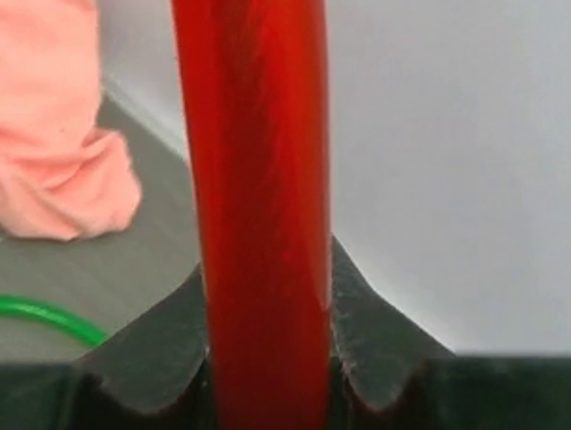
(1) How much more depth does the spot at pixel 161,89 have than the spot at pixel 549,144 (millimetres)?
Solution: 103
(2) Of the spot at pixel 110,55 and the spot at pixel 66,132, which is a longer way from the camera?
Solution: spot at pixel 110,55
(3) Compute the depth of the spot at pixel 63,149 in camera coordinates. (in millimetres)
Solution: 534
(4) Find the distance between the spot at pixel 538,49 and the camera. (in millimetres)
Solution: 511
(5) At what distance from the camera does the spot at pixel 121,368 appear (millimetres)?
Solution: 80
(6) Tell me the distance between the spot at pixel 63,149 and the spot at pixel 538,49. (in millimetres)
Solution: 346
